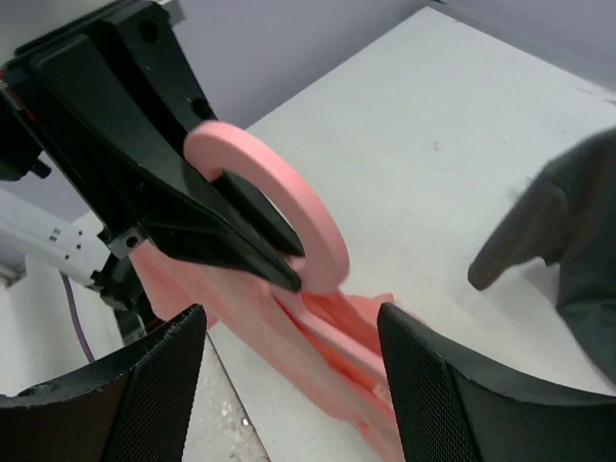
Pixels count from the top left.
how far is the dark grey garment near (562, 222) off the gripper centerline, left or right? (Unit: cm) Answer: Right: 25.0 cm
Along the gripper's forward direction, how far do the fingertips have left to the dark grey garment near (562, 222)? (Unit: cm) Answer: ~17.8 cm
